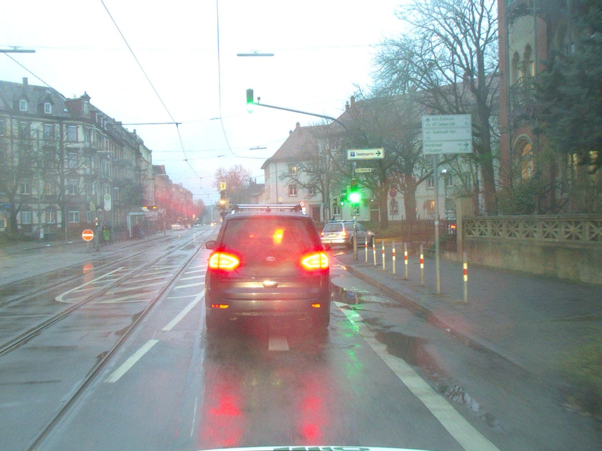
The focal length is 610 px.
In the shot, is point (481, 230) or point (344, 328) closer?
point (344, 328)

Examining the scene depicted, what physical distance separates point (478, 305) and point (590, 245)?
147 inches

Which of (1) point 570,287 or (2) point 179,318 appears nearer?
(2) point 179,318

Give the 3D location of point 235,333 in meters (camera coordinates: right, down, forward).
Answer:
(-0.88, 1.39, 8.18)

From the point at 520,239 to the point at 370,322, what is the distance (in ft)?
25.2

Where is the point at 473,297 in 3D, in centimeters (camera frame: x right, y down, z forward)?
(325, 129, 1154)

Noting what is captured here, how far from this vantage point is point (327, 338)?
8075 mm

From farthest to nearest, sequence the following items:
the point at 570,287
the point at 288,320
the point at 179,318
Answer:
1. the point at 570,287
2. the point at 179,318
3. the point at 288,320

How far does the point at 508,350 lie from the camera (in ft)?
24.7

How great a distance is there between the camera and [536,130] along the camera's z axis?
12.2 metres

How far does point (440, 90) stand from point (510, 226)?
2080 centimetres

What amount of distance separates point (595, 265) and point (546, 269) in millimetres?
1933

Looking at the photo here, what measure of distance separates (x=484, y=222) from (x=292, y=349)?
11600 mm

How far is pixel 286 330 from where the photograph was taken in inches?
333

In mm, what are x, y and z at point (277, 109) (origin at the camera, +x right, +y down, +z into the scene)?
(-934, -4388, 24001)

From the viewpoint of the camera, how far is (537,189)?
20.9 meters

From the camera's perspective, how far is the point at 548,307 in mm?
10006

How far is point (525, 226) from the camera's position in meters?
15.5

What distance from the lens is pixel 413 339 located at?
813 centimetres

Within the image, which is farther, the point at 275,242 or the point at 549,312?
the point at 549,312

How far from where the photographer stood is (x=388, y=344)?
8.00m

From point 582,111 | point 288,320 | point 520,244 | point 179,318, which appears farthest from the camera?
point 520,244

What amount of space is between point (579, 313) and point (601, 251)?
3.51 meters
